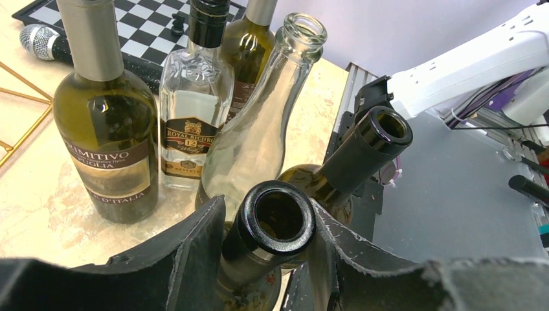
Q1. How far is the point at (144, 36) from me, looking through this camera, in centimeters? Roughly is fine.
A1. 51 cm

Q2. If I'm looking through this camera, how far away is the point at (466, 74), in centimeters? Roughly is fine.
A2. 36 cm

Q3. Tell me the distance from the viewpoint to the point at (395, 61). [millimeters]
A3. 686 mm

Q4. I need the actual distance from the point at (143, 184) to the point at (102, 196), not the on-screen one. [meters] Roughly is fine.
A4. 0.04 m

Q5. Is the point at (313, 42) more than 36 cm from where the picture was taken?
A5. no

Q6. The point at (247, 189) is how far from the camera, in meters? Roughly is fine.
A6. 0.27 m

